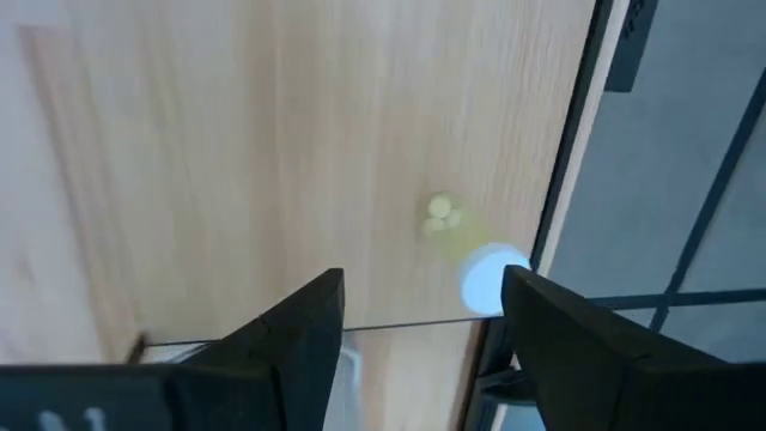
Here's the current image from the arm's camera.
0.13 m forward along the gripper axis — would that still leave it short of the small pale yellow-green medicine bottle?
No
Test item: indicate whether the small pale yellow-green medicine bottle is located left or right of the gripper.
Right
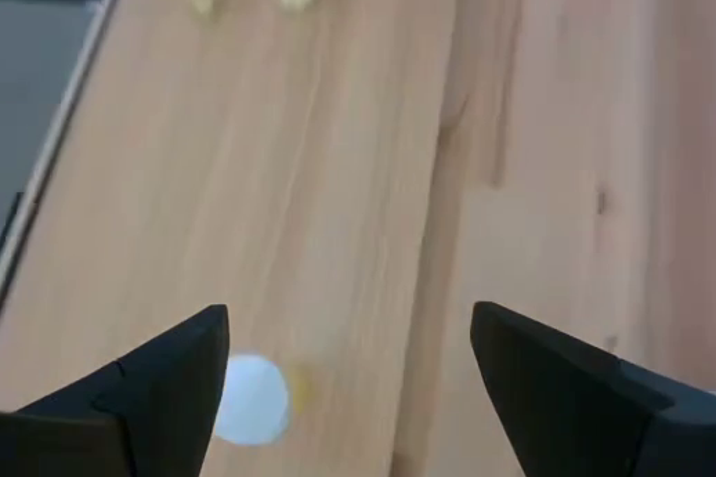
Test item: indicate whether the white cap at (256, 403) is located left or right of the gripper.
Left
